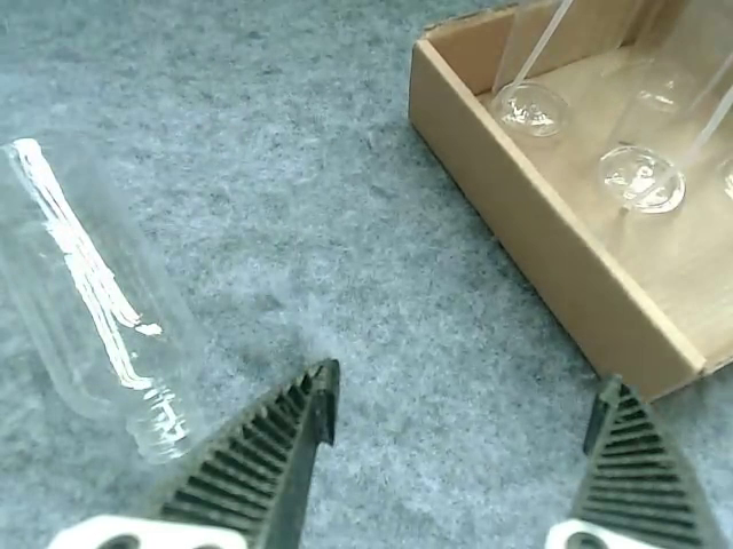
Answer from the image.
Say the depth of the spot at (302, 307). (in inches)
7.4
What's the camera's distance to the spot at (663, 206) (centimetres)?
21.9
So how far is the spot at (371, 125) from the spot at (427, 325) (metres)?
0.100
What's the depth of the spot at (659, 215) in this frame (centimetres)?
21.7
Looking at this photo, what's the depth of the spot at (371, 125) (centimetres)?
23.3
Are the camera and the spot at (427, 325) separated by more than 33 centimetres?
no
